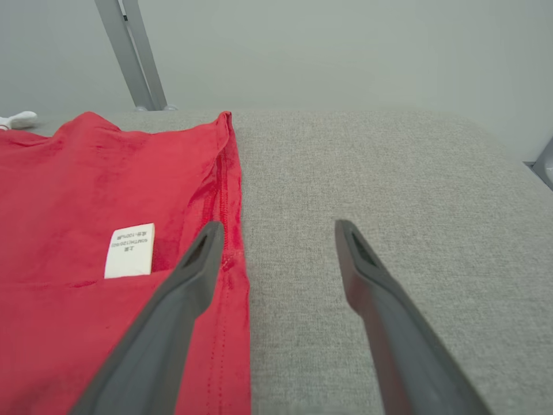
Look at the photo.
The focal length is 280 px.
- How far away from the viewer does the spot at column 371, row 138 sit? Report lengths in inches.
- 11.8 inches
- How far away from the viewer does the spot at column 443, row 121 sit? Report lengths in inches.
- 13.5 inches
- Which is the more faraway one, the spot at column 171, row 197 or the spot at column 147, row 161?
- the spot at column 147, row 161
